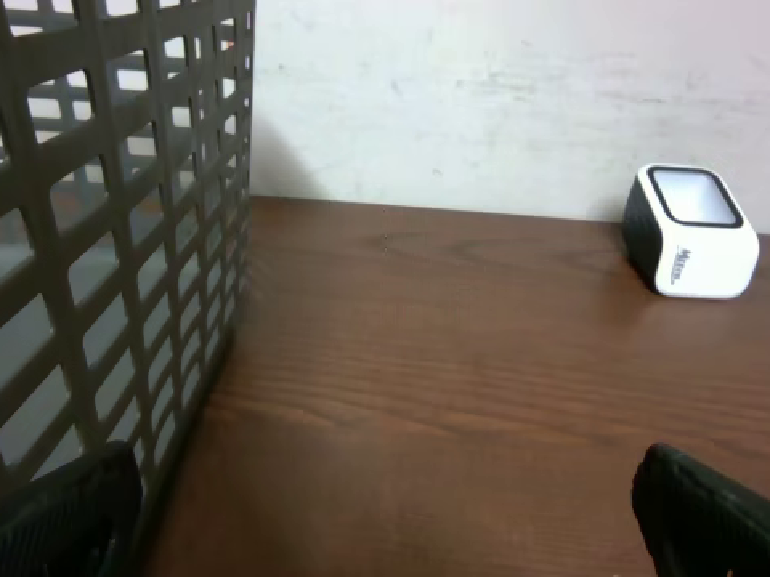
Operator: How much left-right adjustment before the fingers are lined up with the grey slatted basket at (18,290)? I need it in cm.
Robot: 8.1 to the left
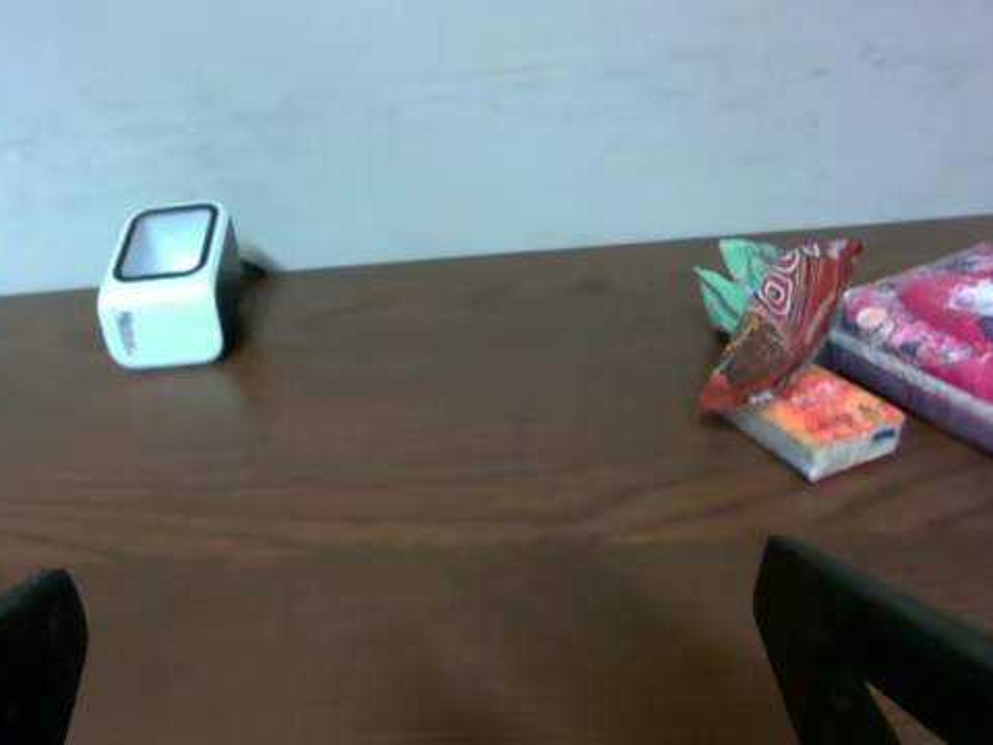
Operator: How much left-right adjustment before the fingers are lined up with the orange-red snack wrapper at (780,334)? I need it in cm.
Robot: 20.1 to the right
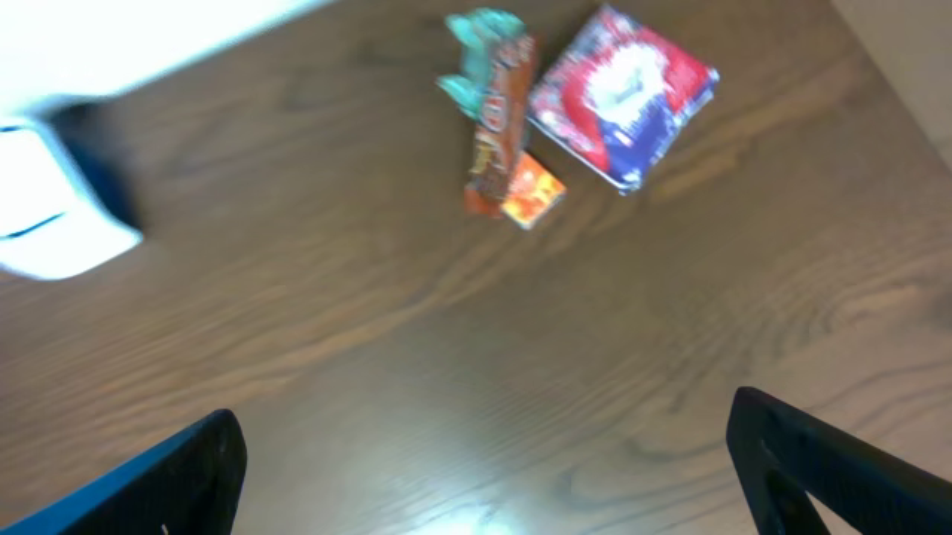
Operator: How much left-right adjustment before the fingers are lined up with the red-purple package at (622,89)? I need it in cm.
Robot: 12.9 to the right
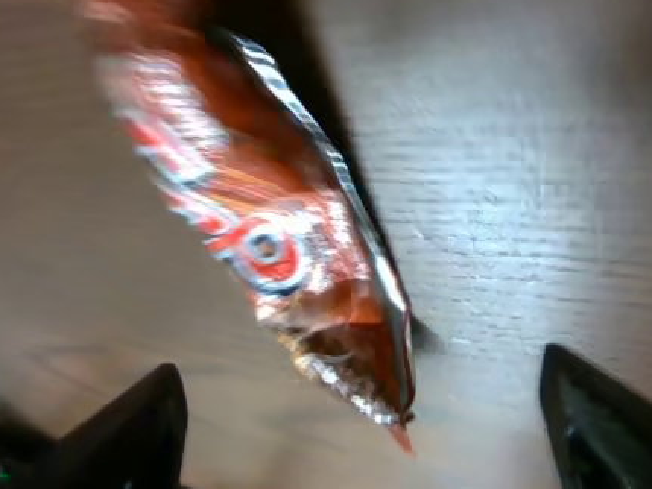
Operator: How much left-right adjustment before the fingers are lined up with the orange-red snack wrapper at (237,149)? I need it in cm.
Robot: 2.7 to the left
